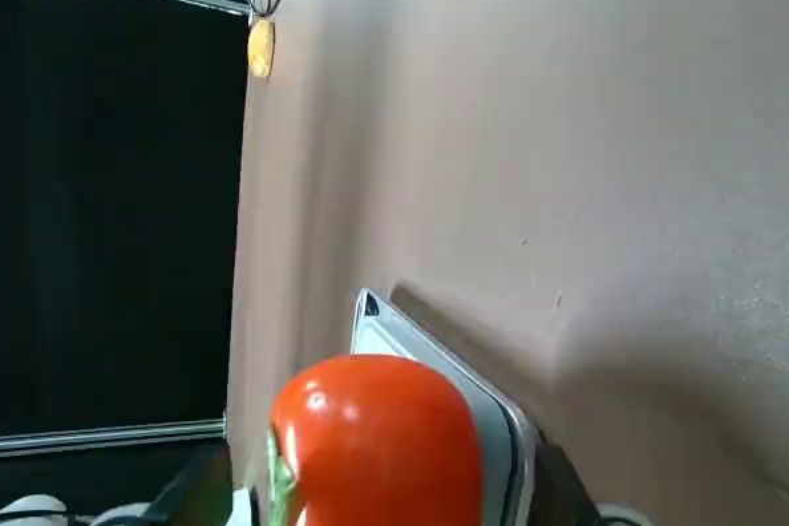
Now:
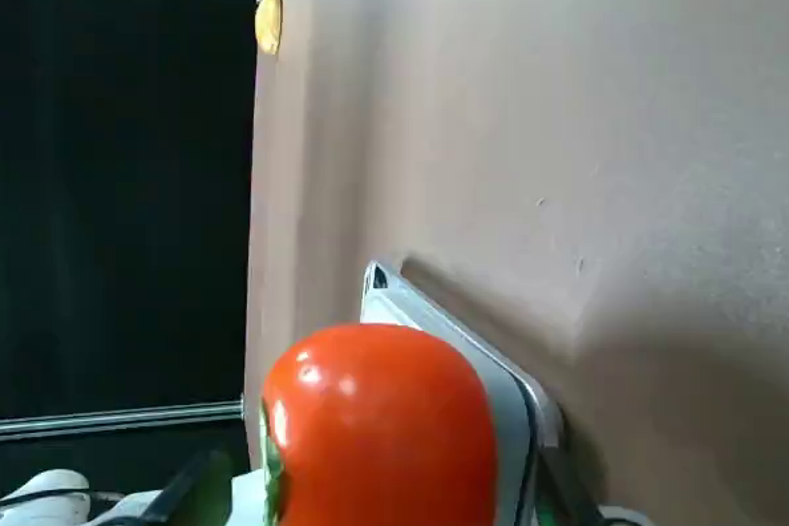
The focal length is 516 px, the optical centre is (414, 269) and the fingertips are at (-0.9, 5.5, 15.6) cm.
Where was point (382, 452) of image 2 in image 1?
[382, 471]
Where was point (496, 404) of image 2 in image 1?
[482, 428]
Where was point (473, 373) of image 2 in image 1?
[463, 401]
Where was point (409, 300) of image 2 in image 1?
[400, 327]
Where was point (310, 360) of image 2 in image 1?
[318, 389]
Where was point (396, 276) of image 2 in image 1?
[387, 304]
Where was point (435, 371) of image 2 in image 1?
[430, 400]
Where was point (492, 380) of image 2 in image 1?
[479, 407]
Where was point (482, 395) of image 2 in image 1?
[471, 420]
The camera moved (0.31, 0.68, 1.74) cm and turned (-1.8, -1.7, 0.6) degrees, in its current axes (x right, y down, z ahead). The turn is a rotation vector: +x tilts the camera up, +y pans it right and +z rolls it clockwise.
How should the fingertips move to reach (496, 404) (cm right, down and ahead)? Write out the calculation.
Match in image 1: (482, 428)
Lens distortion: small
Corrected for the turn = (482, 428) rotated by (1.8, 1.7, -0.6) degrees = (499, 410)
Disparity in y = 410 - 404 = 6 px, too small to triangulate
Depth ≈ 16.9 cm
Right of the camera = (x - centre x) × depth / focal length = (496 - 414) × 16.9 / 516 = 2.7 cm
Down from the camera = (y - centre y) × depth / focal length = (404 - 269) × 16.9 / 516 = 4.4 cm
From the fingertips = (right, down, depth) - fingertips = (2.7, 4.4, 16.9) - (-0.9, 5.5, 15.6) = (3.6, -1.1, 1.3) cm
Would closing now pinch that exact spot? maybe
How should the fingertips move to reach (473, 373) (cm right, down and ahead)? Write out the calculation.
Match in image 1: (463, 401)
Lens distortion: small, but the parallax is too slight for a reliable depth
Depth ≈ 15.0 cm
Right of the camera = (x - centre x) × depth / focal length = (473 - 414) × 15.0 / 516 = 1.7 cm
Down from the camera = (y - centre y) × depth / focal length = (373 - 269) × 15.0 / 516 = 3.0 cm
From the fingertips = (right, down, depth) - fingertips = (1.7, 3.0, 15.0) - (-0.9, 5.5, 15.6) = (2.6, -2.5, -0.6) cm
Would closing now pinch that exact spot? no
